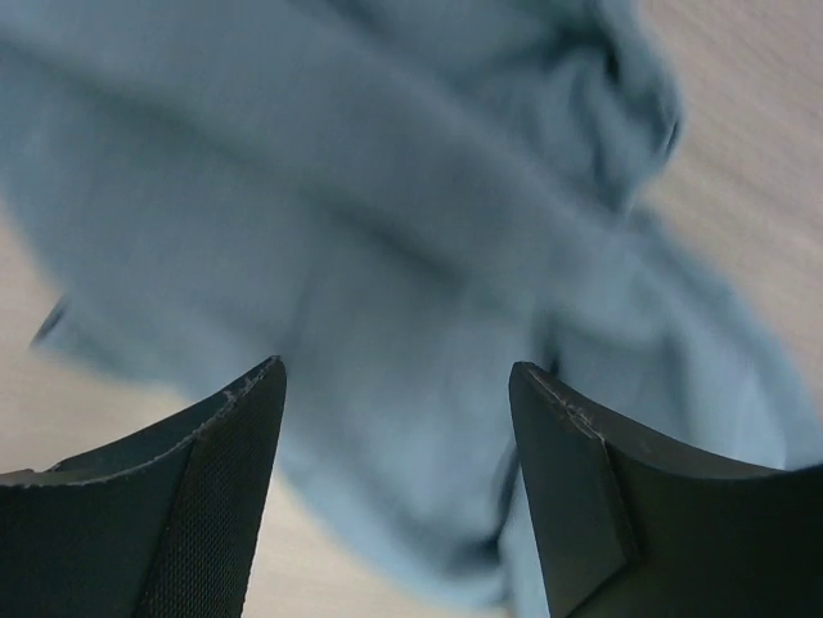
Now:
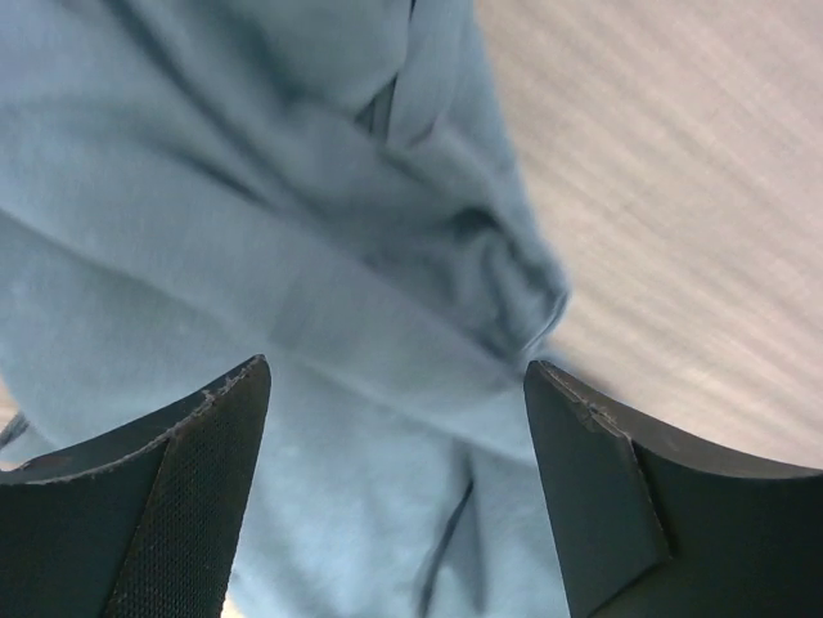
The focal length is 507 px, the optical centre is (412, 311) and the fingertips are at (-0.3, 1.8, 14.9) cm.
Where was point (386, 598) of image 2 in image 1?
[463, 501]
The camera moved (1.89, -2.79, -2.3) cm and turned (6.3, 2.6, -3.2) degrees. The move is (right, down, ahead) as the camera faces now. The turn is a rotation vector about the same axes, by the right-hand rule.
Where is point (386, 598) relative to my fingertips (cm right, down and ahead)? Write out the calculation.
In image 1: (463, 501)
Lens distortion: small
Corrected for the turn = (463, 501) rotated by (-6.3, -2.6, 3.2) degrees = (429, 569)
Parallax in x = 429 − 386 = 43 px
Pixels from centre = 429 − 412 = 17 px
Depth = (focal length × move right − pixels from centre × move ahead) / parallax = (507 × 1.89 − 17 × (-2.3)) / 43 = (958.23 − (-39.1)) / 43 = 997.33 / 43 = 23.2 cm
Right of the camera = (x − centre x) × depth / focal length = (386 − 412) × 23.2 / 507 = -1.2 cm
Down from the camera = (y − centre y) × depth / focal length = (598 − 311) × 23.2 / 507 = 13.1 cm
From the fingertips = (right, down, depth) − fingertips = (-1.2, 13.1, 23.2) − (-0.3, 1.8, 14.9) = (-0.9, 11.3, 8.3) cm
Between the fingers? no
